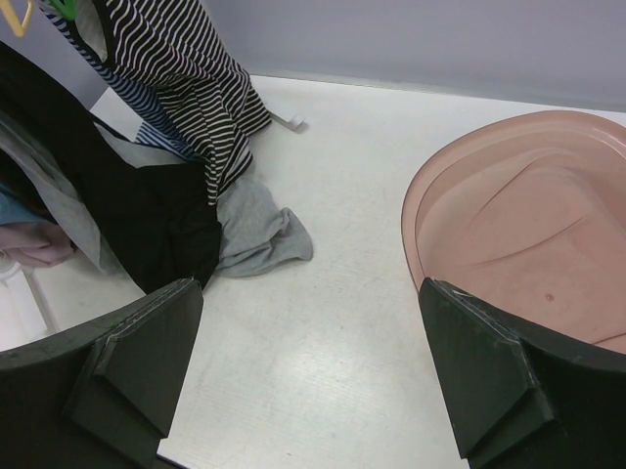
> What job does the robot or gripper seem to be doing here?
It seems to be handling clothes on hangers, perhaps sorting or hanging laundry.
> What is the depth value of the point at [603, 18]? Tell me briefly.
Close to 56.5 centimeters.
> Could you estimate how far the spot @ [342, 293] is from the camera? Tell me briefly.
Maybe 54.7 centimeters.
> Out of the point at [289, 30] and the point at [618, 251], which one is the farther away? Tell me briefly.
The point at [289, 30], it's more distant.
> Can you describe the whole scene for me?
Two dark gripper fingers reach in from the bottom over a white surface with a plain greyish wall behind it. On the left, several garments hang down, including a black and white striped one and some black and grey fabric. On the right is part of a large pinkish plastic container.
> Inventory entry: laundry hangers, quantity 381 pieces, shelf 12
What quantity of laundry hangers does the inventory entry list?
381 pieces
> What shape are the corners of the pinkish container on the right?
Rounded
